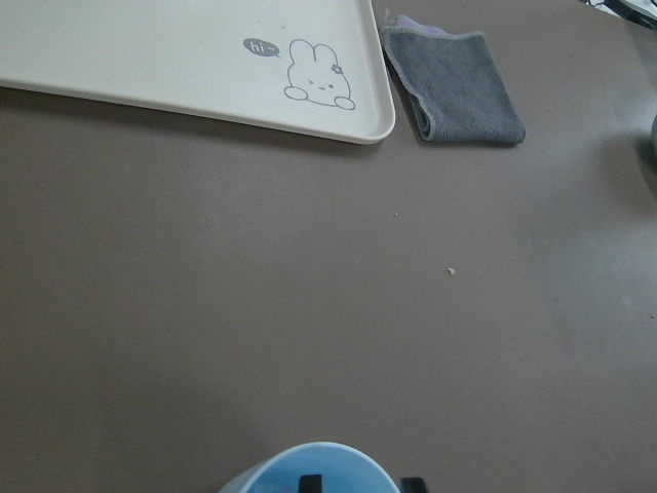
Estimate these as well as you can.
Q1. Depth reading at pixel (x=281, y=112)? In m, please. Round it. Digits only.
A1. 0.34

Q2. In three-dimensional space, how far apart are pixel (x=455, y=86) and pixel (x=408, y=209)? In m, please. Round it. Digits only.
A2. 0.15

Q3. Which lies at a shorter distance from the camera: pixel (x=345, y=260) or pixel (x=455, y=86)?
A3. pixel (x=345, y=260)

